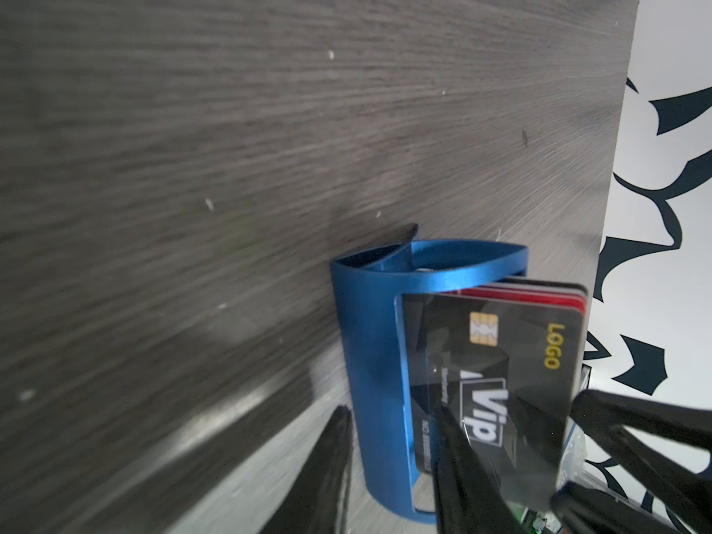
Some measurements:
Which is the closer of the two, the credit cards at [497, 351] or the surface at [604, 46]? Tell me briefly.
The credit cards at [497, 351] is in front.
How far is the credit cards at [497, 351] to the small blue stand at [368, 346]? Roughly is fine. Tell me briefly.
My estimate is 39 millimetres.
What's the length of the vector from the surface at [473, 427] to the surface at [299, 398]? Roughly is fine. Tell me briefly.
Looks like 58 millimetres.
how far away is the small blue stand at [368, 346] from the camera in this shot
Roughly is fine. Tell me briefly.
The camera is 93 millimetres from the small blue stand at [368, 346].
Is it more than 62 millimetres from the camera to the surface at [299, 398]? Write 1 for yes and 0 for no.
1
Find the depth of the surface at [677, 381]. Roughly is fine. Tell me briefly.
The camera is 451 millimetres from the surface at [677, 381].
Does the surface at [473, 427] appear closer to the camera than the surface at [576, 132] in this picture? Write 1 for yes and 0 for no.
1
